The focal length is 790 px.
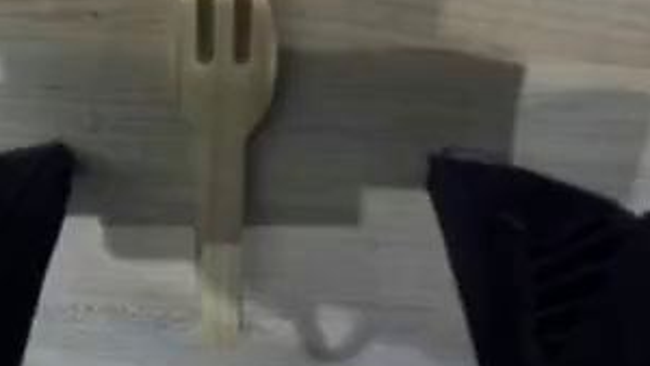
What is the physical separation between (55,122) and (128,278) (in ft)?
0.180

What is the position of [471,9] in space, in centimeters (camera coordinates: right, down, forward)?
(3.4, -4.1, 18.7)

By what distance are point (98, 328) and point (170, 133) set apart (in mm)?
74

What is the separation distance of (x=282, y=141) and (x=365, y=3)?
43mm

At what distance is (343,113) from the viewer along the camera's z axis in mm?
201

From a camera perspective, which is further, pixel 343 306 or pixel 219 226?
pixel 343 306

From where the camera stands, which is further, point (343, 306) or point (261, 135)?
point (343, 306)

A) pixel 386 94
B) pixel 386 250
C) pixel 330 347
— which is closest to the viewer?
pixel 386 94

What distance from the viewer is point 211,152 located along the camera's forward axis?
19.9 cm

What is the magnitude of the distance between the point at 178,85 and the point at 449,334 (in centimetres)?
11.6

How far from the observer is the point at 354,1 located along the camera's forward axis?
18.3 centimetres

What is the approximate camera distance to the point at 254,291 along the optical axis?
0.234 metres

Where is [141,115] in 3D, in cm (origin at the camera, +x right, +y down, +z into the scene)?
(-4.6, -1.7, 19.7)

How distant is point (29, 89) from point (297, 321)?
0.344 feet

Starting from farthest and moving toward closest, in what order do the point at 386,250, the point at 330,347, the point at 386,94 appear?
the point at 330,347
the point at 386,250
the point at 386,94

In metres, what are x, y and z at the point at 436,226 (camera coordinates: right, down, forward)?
(0.030, 0.012, 0.224)

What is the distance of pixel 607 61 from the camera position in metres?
0.197

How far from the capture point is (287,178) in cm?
21.1

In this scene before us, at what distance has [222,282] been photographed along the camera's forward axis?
22.7cm

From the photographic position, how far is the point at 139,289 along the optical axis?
0.756ft

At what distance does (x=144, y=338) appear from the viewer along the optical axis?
0.242m

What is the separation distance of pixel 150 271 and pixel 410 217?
75mm

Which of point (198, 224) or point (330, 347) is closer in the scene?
point (198, 224)
